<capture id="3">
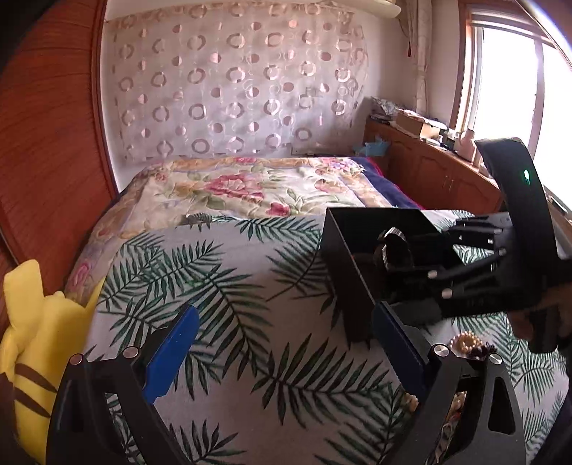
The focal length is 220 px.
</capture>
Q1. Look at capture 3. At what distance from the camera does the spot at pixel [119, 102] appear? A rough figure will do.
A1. 1.3 metres

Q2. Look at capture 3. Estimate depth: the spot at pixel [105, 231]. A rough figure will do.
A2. 0.6 metres

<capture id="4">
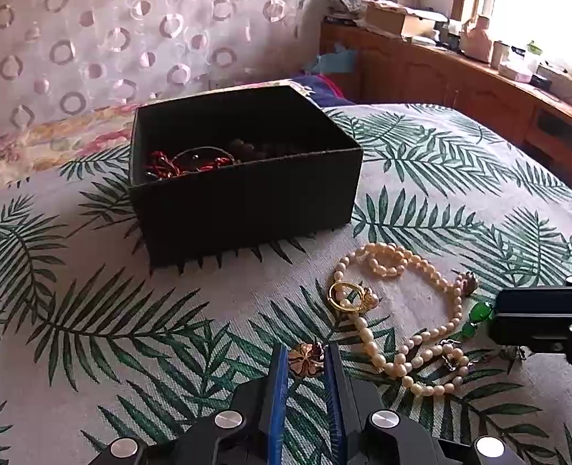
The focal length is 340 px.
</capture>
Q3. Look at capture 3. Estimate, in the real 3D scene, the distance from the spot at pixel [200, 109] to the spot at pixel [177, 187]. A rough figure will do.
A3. 1.0 metres

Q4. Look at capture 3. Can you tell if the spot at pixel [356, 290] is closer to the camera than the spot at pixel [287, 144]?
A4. yes

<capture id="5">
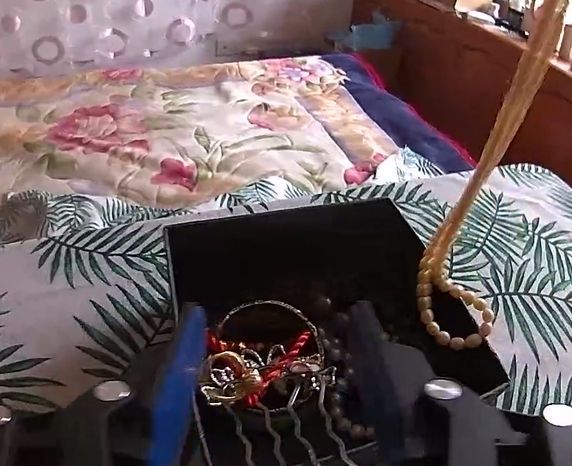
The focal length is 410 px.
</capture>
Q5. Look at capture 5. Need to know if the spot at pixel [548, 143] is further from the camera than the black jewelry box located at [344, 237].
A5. yes

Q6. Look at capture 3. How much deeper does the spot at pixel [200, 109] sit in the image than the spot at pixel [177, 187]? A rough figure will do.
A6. 0.6 metres

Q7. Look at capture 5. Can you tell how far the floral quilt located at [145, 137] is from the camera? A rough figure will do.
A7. 0.9 metres

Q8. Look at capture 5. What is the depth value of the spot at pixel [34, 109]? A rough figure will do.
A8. 0.9 metres

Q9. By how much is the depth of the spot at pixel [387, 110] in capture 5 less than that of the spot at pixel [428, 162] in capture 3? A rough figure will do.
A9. 0.2 metres

